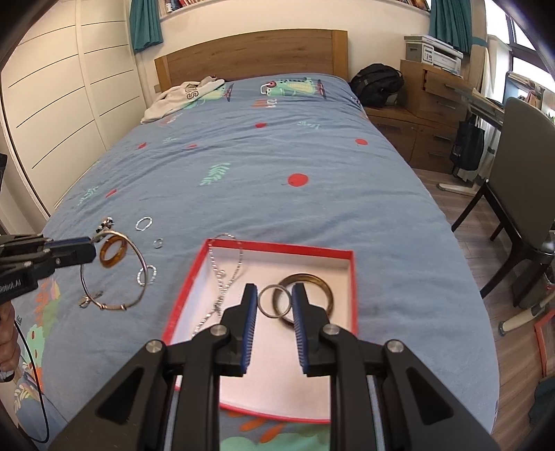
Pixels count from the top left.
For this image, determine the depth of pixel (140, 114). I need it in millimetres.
1480
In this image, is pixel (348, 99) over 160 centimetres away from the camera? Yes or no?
No.
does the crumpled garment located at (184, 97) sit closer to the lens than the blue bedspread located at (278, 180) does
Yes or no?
No.
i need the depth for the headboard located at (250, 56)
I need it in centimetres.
118.4
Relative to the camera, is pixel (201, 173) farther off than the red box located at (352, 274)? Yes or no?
Yes.
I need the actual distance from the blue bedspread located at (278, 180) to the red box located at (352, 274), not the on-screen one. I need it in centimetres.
27.5
